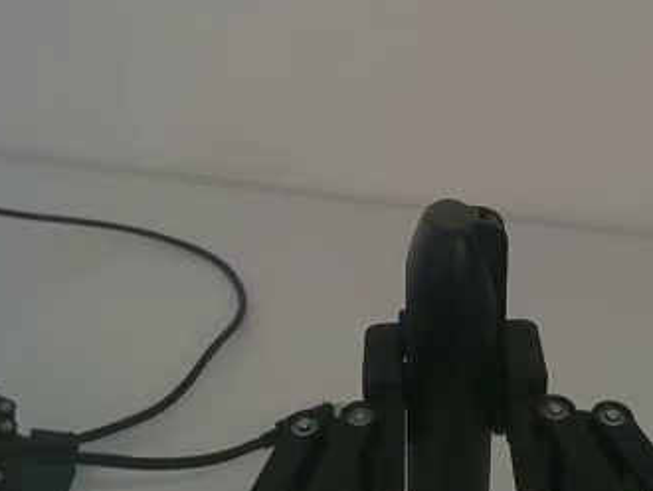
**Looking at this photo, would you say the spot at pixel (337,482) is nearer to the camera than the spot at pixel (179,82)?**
yep

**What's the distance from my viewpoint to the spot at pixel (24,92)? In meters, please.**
It's roughly 0.596 meters from the lens.

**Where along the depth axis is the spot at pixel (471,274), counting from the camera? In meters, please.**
Approximately 0.150 meters.

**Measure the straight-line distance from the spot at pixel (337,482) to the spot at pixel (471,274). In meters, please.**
Around 0.046 meters.

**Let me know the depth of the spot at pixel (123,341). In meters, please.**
Maybe 0.418 meters.

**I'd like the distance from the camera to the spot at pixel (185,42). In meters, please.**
About 0.542 meters from the camera.

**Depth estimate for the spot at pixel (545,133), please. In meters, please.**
The camera is 0.504 meters from the spot at pixel (545,133).

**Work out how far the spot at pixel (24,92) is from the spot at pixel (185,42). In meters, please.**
About 0.138 meters.

